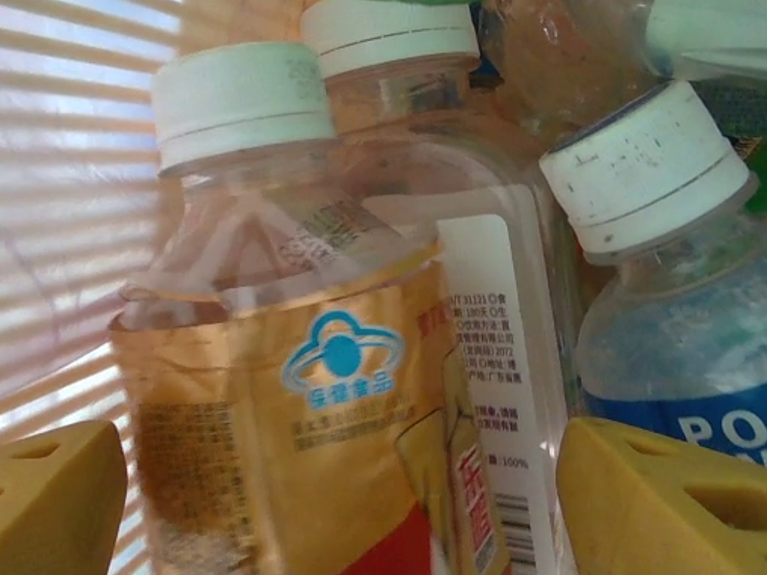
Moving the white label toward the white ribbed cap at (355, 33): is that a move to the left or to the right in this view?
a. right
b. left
b. left
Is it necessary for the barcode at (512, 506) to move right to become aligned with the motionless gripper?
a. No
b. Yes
a. No
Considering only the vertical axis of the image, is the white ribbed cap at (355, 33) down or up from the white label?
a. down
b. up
b. up
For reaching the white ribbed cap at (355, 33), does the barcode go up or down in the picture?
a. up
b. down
a. up
